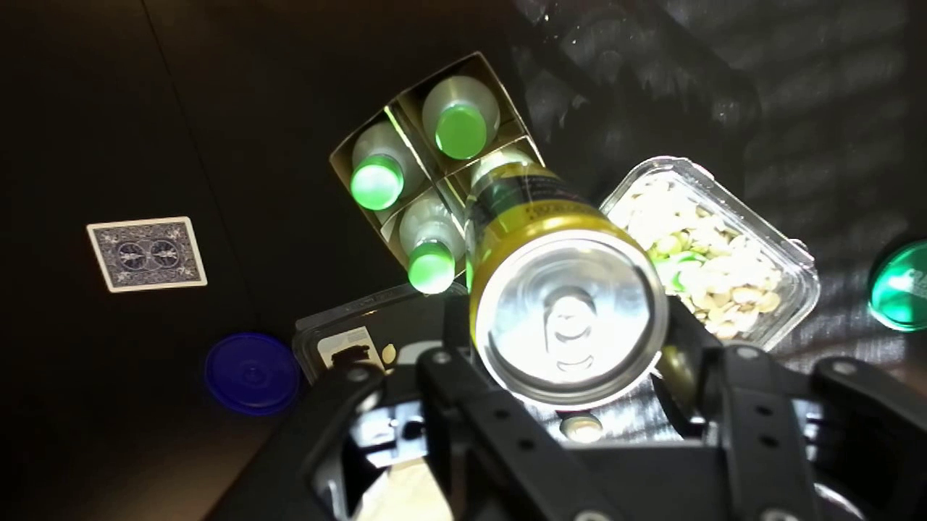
Q1. Trimming the picture strip by strip from its top, does the blue lid survive longer than the playing card at <146, 248>?
A1. yes

Q2. Suppose the arm on whichever side of the frame is closer handles the blue lid. Is that the right-side arm?
A2. no

Q3. When handing tools across in bottom-to-top image order, which of the playing card at <146, 248> or the blue lid passes over first?
A3. the blue lid

